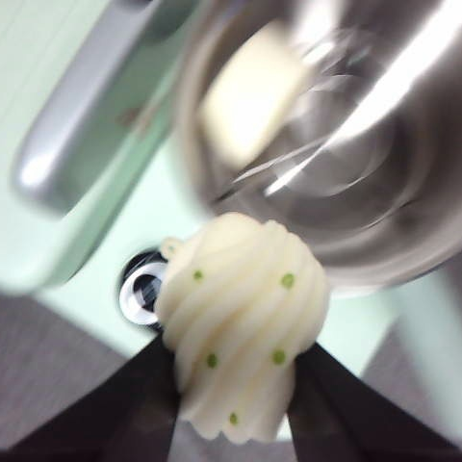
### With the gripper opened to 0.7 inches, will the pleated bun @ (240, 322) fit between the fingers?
Nope

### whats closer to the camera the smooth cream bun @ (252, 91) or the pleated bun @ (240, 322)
The pleated bun, it seems.

